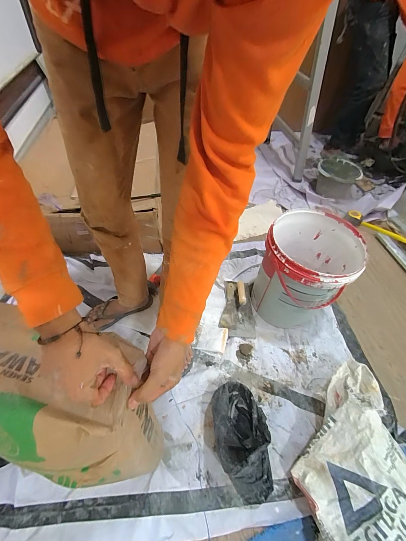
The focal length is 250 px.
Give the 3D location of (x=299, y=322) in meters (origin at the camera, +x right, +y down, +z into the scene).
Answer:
(0.400, 0.222, 1.026)

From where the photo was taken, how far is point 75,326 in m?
0.307

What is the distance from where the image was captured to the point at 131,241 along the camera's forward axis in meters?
0.735

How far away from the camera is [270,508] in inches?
24.59

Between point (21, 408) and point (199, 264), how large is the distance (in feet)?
0.989

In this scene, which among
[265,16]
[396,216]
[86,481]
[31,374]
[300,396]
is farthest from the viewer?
[396,216]

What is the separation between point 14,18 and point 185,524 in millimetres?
2034

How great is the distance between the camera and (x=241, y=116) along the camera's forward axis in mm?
248

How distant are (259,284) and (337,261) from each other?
29.3 cm

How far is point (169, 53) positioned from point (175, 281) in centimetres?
34.8

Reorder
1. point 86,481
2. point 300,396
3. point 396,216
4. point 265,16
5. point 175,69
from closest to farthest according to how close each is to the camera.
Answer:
point 265,16
point 175,69
point 86,481
point 300,396
point 396,216

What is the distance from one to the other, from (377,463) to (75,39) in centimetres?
103.1

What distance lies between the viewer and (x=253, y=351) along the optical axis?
0.919 meters

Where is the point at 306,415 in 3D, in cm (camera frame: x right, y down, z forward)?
(33.5, 47.5, 78.4)

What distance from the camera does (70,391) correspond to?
0.295 metres

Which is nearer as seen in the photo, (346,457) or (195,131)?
(195,131)

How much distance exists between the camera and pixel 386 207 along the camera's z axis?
1.383 meters

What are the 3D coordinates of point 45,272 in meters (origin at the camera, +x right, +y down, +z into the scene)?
(-0.186, 0.004, 0.298)

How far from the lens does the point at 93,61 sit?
40.5 centimetres

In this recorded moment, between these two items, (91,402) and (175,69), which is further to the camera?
(175,69)

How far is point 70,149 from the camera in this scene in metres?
0.521

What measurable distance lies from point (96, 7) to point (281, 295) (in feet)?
2.513

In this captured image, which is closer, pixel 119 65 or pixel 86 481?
pixel 119 65
